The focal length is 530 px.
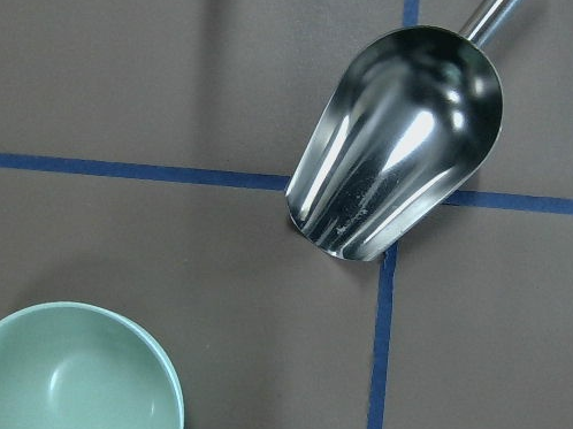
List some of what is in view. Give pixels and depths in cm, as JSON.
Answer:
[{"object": "metal scoop", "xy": [397, 142], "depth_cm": 32.5}]

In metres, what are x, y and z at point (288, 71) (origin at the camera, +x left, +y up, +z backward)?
(-0.001, 0.095, -0.359)

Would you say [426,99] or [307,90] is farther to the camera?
[307,90]

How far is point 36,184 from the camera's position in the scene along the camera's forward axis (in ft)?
1.194

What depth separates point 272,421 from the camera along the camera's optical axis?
1.123ft

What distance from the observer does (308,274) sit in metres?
0.347

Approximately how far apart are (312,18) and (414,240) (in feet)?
0.534

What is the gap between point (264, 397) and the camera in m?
0.344

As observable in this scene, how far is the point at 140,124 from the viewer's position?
36.2 cm

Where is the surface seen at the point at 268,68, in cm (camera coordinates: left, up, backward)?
(1.2, 9.8, -35.9)

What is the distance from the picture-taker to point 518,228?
34.0 centimetres

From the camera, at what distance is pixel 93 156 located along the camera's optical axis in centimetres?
36.3

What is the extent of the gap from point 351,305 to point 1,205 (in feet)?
0.806

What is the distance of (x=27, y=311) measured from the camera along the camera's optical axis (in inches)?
12.15

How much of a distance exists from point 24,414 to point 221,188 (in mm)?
194

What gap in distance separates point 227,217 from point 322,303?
3.32 inches
